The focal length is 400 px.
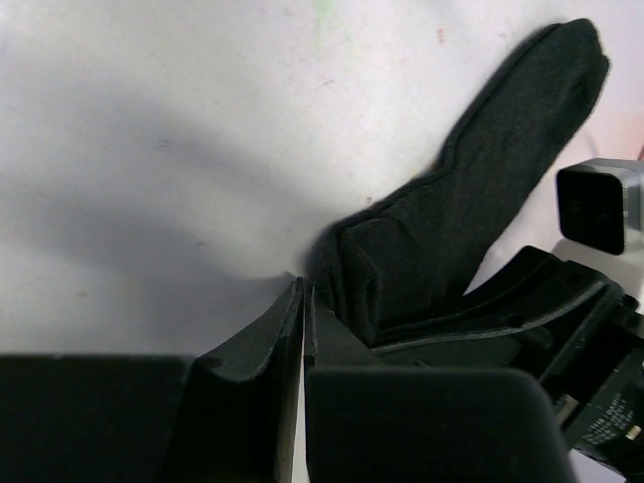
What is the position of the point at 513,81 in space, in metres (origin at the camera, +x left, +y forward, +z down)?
(-0.099, 0.201, -0.084)

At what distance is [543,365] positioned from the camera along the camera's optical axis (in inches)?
6.73

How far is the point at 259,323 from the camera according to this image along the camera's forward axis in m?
0.10

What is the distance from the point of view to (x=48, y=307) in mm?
106

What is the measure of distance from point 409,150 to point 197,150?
9.7 cm

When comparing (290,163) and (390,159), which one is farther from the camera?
(390,159)

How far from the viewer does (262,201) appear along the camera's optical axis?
0.451 ft

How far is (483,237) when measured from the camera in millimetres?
230

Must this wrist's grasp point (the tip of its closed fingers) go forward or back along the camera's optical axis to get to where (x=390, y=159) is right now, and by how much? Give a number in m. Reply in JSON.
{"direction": "forward", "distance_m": 0.021}

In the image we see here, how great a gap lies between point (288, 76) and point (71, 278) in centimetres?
8.9

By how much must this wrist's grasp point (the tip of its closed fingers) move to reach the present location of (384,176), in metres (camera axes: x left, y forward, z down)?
(-0.034, 0.023, -0.047)

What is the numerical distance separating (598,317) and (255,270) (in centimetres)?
14.9

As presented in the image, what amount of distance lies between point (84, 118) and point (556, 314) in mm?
186

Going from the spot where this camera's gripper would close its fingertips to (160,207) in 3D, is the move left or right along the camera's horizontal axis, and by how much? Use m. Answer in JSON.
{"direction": "left", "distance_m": 0.041}

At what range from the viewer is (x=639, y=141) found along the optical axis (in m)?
0.38

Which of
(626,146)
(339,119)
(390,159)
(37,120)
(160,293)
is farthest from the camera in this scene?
(626,146)

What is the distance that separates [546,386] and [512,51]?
0.541 feet

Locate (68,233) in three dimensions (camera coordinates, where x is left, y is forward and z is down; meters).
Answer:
(0.067, 0.103, -0.003)

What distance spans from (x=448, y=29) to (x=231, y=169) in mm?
115

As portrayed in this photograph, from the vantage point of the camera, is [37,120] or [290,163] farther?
[290,163]

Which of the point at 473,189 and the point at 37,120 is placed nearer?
the point at 37,120

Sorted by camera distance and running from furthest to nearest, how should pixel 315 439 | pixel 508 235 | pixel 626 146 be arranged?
pixel 626 146 → pixel 508 235 → pixel 315 439

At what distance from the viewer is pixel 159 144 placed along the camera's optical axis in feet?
0.36

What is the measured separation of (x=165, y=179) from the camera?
0.376ft

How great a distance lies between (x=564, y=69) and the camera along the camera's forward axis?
0.22 meters

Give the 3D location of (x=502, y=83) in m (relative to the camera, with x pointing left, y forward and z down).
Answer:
(-0.093, 0.200, -0.082)

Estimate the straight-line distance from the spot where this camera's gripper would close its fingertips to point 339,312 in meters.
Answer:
0.03
